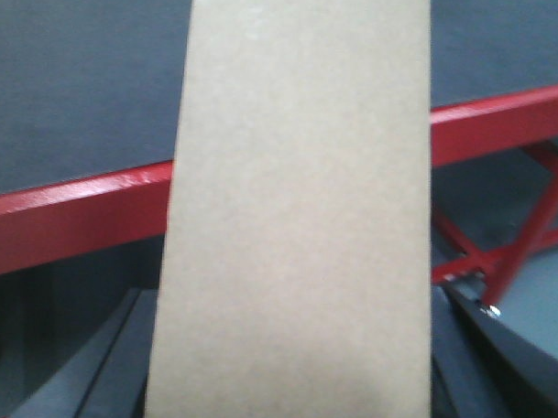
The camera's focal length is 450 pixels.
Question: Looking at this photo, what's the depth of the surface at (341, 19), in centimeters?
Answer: ~8 cm.

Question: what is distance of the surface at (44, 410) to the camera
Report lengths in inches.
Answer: ~3 in.

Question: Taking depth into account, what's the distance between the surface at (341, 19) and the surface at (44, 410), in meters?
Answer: ~0.08 m.

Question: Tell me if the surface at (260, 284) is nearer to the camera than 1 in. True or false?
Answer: False.

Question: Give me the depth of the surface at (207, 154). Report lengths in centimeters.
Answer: ~8 cm.

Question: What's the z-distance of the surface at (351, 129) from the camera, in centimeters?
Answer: ~8 cm.

